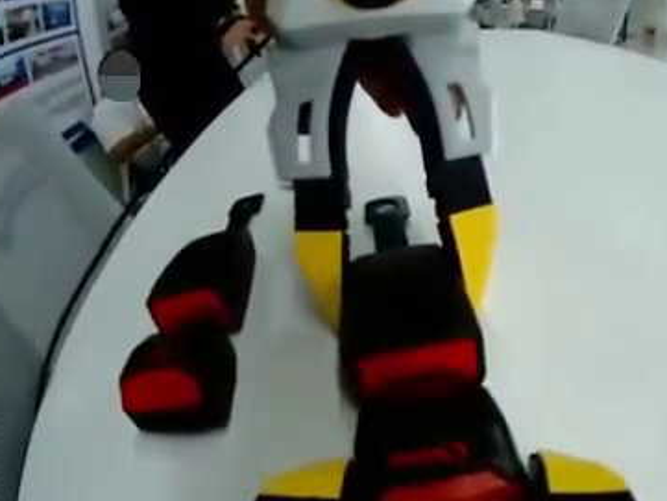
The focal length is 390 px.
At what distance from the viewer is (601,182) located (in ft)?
0.79

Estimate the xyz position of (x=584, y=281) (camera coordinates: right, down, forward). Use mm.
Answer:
(126, 14, 168)

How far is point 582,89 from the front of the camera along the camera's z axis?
0.45 metres

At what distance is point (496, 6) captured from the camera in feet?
13.21

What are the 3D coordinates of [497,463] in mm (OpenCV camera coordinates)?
(42, 57, 86)

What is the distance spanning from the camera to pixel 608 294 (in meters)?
0.16

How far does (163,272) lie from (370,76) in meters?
0.15

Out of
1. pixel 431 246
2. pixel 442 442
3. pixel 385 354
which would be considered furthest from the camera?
pixel 431 246

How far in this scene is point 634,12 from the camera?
11.590 ft

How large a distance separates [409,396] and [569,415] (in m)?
0.06

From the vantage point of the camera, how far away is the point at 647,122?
0.33 metres

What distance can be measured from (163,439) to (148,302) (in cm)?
6.8

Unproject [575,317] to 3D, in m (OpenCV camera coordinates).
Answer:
(0.110, 0.030, 0.152)

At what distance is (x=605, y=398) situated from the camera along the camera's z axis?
0.379 ft

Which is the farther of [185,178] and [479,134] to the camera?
[185,178]

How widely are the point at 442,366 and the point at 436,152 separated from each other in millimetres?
89

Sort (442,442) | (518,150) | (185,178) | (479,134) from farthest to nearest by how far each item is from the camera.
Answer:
(185,178), (518,150), (479,134), (442,442)

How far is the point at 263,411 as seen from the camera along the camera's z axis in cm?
15.4

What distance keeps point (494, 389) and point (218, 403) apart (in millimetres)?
111

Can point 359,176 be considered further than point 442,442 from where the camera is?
Yes

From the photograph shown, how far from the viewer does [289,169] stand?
0.16 m

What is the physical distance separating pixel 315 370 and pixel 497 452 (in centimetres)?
9.2

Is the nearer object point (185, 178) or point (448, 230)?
point (448, 230)
